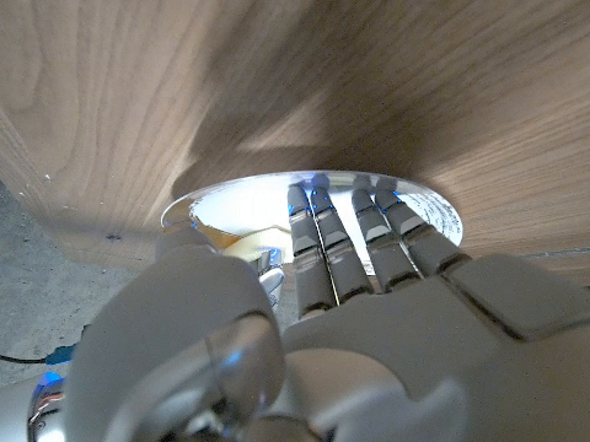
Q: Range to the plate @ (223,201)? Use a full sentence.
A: Measured from the camera, the plate @ (223,201) is 176 millimetres away.
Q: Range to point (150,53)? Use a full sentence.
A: Measured from the camera, point (150,53) is 104 millimetres away.
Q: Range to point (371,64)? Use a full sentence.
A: Measured from the camera, point (371,64) is 91 millimetres away.
